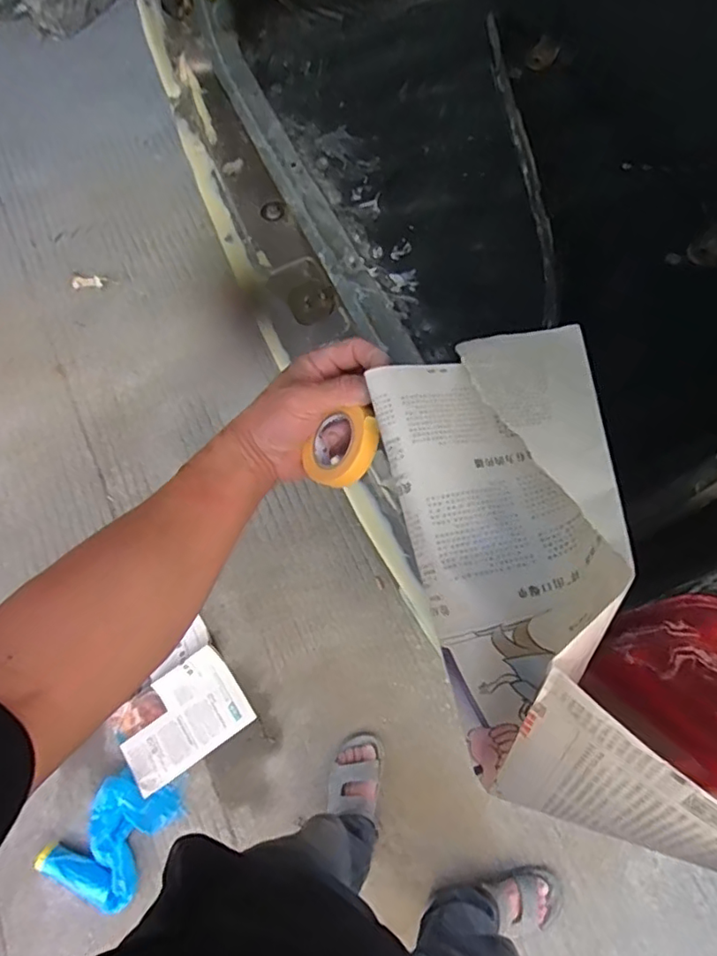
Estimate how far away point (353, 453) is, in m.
0.405
